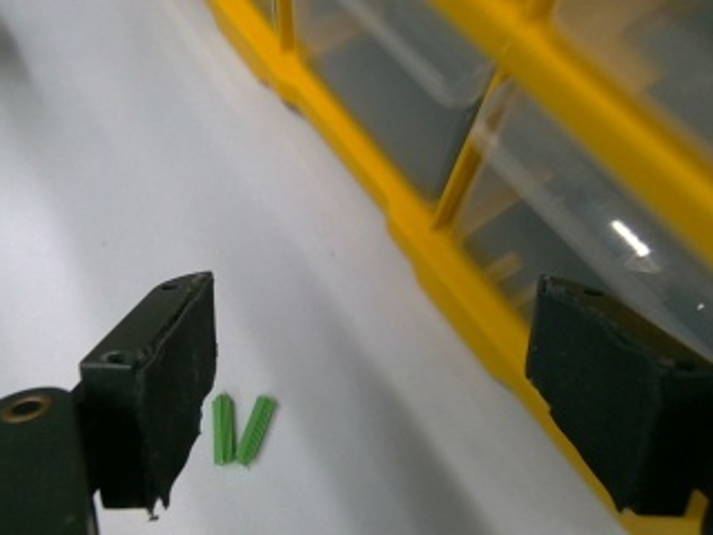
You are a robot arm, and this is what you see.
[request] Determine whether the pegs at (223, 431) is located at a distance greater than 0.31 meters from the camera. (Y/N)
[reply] N
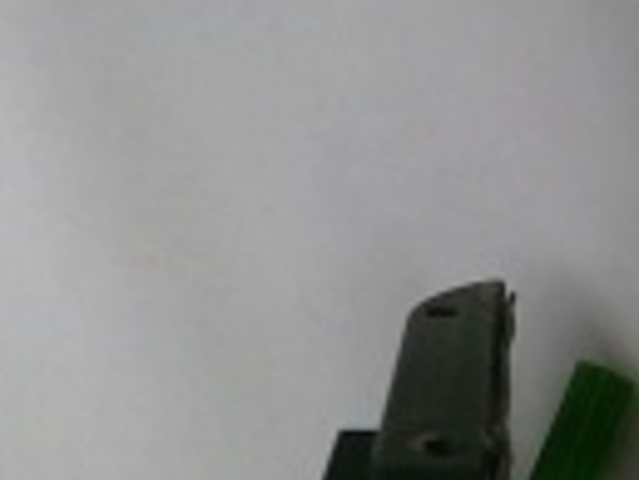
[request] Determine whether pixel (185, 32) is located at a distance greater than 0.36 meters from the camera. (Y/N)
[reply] N
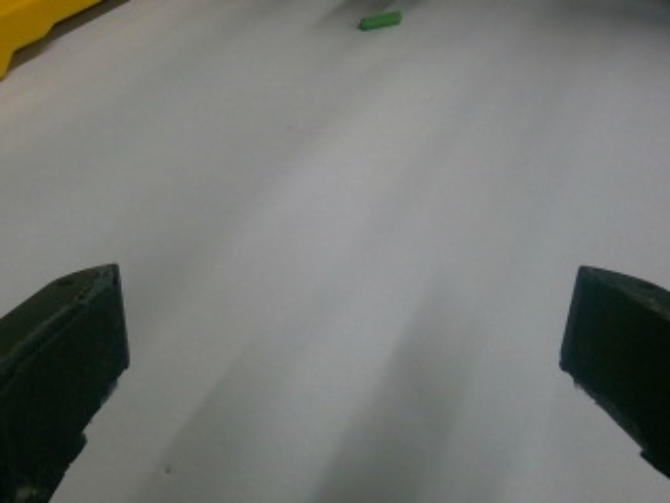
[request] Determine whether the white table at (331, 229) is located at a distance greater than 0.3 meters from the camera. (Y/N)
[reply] N
